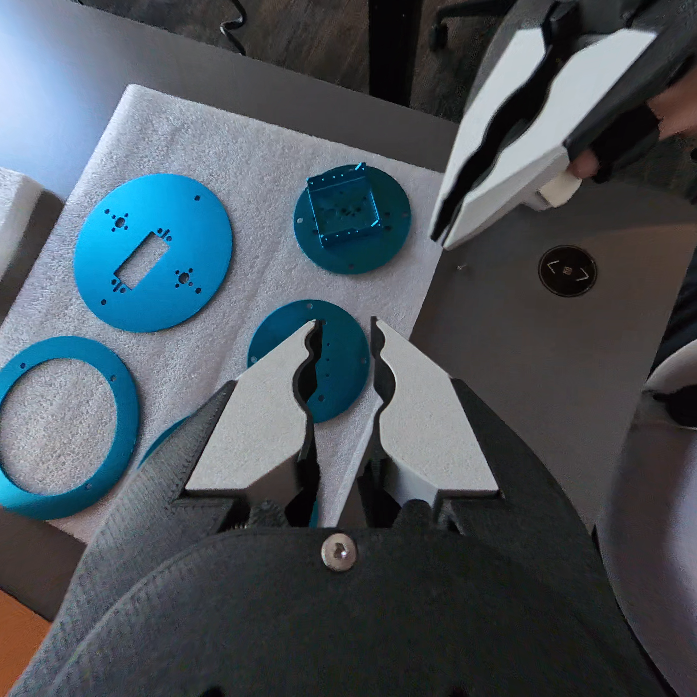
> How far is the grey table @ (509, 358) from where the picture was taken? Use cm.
Approximately 18.2 cm.
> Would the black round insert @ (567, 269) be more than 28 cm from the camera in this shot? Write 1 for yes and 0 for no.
0
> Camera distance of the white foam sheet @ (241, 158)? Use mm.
Depth: 216 mm.
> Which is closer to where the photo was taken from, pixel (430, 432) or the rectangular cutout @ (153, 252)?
Pixel (430, 432) is closer.
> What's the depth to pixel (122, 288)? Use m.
It's 0.208 m away.
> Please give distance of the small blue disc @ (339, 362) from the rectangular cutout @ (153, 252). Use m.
Around 0.158 m.
